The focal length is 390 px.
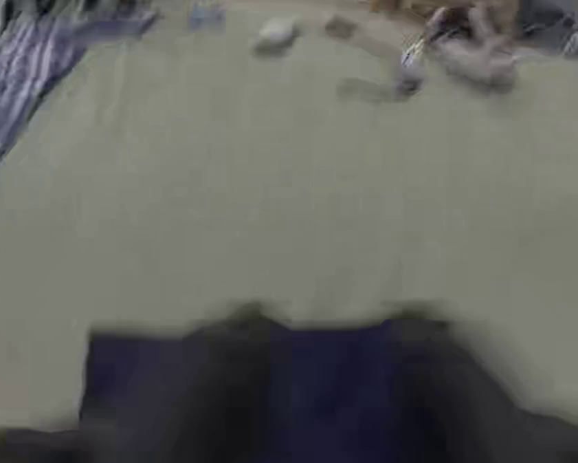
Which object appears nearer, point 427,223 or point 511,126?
point 427,223

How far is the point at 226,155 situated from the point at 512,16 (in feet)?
5.490

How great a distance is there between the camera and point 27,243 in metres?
0.377

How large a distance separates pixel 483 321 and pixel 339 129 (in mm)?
332

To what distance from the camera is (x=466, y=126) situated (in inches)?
23.49

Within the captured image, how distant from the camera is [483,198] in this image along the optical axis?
0.488 m

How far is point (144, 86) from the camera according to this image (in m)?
0.578

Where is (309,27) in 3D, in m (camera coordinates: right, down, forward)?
(0.039, -0.450, 0.787)

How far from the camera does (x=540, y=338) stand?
36.1 centimetres

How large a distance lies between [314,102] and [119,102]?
0.308 m

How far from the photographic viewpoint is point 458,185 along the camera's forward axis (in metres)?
0.501

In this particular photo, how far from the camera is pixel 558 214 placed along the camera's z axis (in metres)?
0.480

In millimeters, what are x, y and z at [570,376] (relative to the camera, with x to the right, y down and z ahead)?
(284, 172, 330)

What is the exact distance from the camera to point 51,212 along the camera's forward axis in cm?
40.5

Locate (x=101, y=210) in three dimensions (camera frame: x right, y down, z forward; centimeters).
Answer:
(-21.4, -1.6, 41.9)

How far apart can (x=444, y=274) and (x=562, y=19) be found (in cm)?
398.2

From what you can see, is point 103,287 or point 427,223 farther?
point 427,223

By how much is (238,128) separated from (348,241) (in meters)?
0.230

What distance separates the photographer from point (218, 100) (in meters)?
0.571

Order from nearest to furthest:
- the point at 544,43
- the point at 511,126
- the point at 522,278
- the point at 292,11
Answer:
the point at 522,278 < the point at 511,126 < the point at 292,11 < the point at 544,43

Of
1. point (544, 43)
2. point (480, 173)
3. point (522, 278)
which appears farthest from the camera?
point (544, 43)

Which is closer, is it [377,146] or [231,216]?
[231,216]

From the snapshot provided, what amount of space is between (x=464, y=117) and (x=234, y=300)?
50.3 cm
